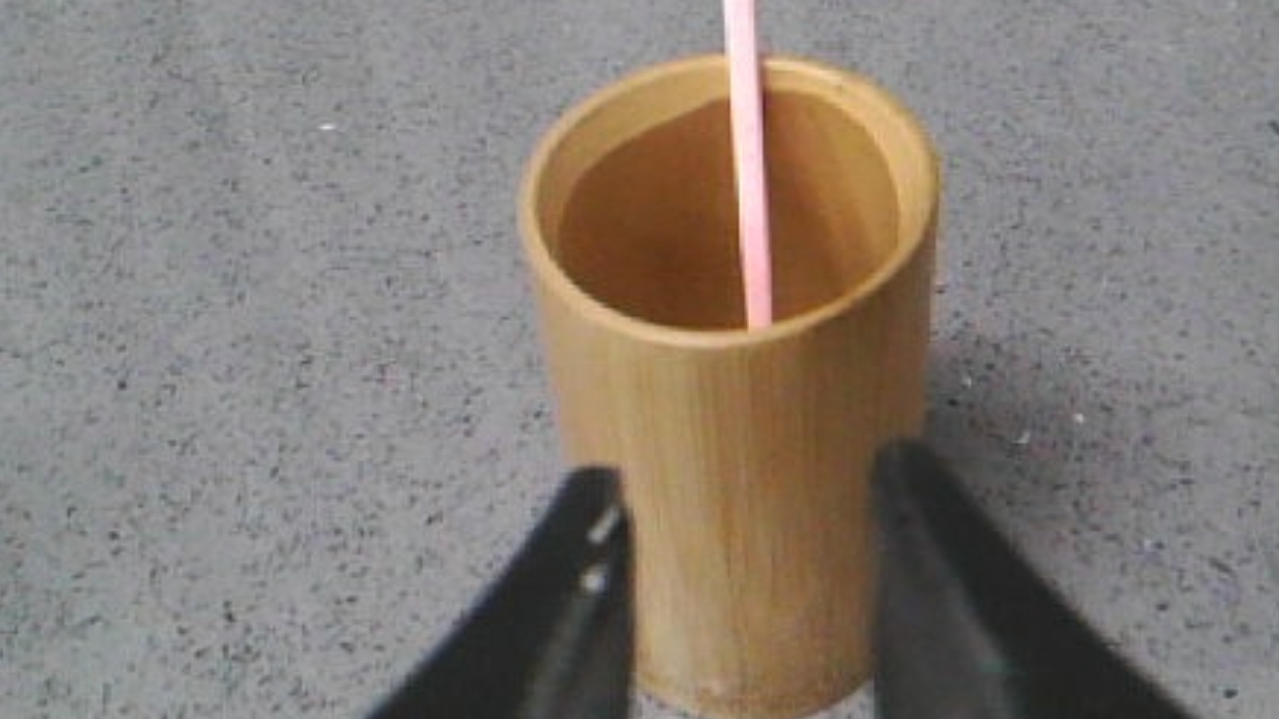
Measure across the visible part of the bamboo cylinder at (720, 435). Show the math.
True size ≈ 12.3 cm
Opposite edges: (710, 716), (730, 165)
Size in the image = √((730 - 710)² + (716 - 165)²) = 551 px
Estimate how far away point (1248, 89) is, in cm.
49.5
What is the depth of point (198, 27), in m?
0.551
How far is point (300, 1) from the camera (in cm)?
56.2
